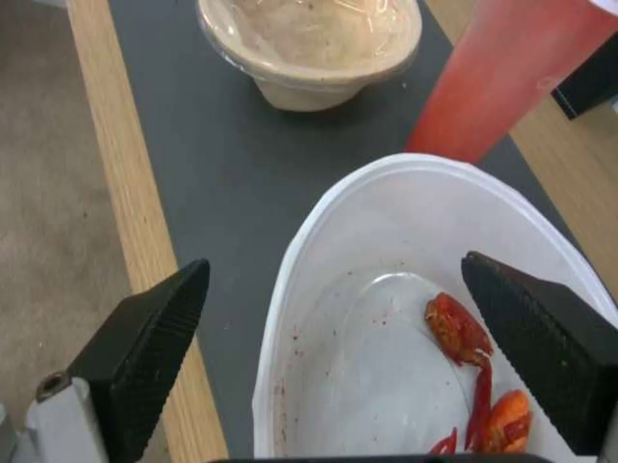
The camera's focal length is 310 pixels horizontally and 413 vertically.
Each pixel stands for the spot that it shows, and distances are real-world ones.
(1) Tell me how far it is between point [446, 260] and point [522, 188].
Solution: roughly 18.4 cm
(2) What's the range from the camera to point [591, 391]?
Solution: roughly 7.1 cm
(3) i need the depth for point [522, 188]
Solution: roughly 36.7 cm
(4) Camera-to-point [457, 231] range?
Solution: roughly 24.0 cm
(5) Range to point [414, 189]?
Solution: roughly 21.7 cm
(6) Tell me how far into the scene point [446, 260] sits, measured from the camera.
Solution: roughly 26.0 cm
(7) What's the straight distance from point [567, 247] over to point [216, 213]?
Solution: roughly 25.9 cm
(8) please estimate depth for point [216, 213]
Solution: roughly 25.5 cm
